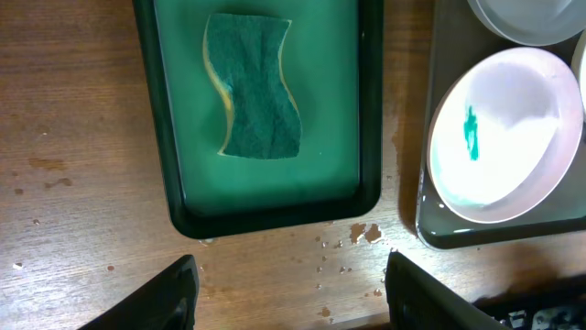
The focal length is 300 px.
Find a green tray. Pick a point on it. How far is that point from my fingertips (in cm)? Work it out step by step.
Where the fingertips would meet: at (290, 270), depth ≈ 9.5 cm
Green tray: at (234, 195), depth ≈ 28.8 cm
Ahead = object depth − fingertip depth = 28.8 − 9.5 = 19.3 cm
Right of the fingertips ≈ -5.6 cm
Down from the fingertips ≈ -0.5 cm
Total distance = √(ahead² + right² + down²) = √(19.3² + (-5.6)² + (-0.5)²) = 20.1 cm
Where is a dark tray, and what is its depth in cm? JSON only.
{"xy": [200, 227], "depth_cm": 27.1}
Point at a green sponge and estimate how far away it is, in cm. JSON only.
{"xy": [243, 38], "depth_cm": 23.3}
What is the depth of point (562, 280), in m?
0.41
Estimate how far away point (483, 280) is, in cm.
38.6
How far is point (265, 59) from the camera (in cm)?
24.1
